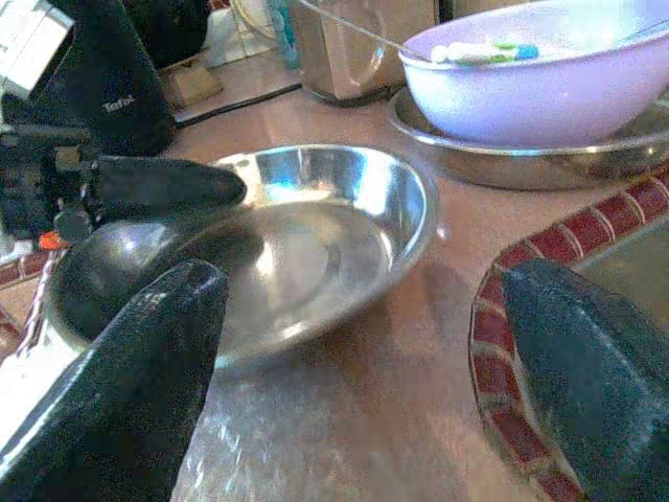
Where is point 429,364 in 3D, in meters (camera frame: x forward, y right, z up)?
(0.140, 0.031, -0.040)

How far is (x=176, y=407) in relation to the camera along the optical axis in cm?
7.0

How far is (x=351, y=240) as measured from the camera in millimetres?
201

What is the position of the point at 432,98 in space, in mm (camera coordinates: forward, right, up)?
(214, 50, 75)

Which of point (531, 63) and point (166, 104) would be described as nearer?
point (531, 63)

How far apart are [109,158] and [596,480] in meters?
0.20

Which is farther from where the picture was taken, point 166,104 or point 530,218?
point 166,104

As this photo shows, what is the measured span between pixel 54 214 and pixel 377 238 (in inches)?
5.53

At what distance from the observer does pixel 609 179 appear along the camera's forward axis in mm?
194

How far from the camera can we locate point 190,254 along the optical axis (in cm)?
21.7

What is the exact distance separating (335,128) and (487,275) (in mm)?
229

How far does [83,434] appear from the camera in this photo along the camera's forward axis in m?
0.05

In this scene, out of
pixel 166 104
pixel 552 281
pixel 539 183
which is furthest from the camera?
pixel 166 104

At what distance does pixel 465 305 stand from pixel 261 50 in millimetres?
739

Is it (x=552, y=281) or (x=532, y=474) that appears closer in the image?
(x=552, y=281)

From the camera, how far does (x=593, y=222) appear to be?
0.614ft

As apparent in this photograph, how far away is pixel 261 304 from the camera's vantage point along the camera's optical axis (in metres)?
0.18

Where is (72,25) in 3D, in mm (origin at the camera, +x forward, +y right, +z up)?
(186, -117, 98)

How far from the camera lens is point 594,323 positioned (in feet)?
0.22

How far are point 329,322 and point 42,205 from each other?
0.13m

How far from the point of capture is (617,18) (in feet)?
0.78

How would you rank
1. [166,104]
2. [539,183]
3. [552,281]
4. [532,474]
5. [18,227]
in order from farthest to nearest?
1. [166,104]
2. [539,183]
3. [18,227]
4. [532,474]
5. [552,281]

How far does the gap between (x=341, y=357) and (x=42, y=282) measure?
21.1 centimetres
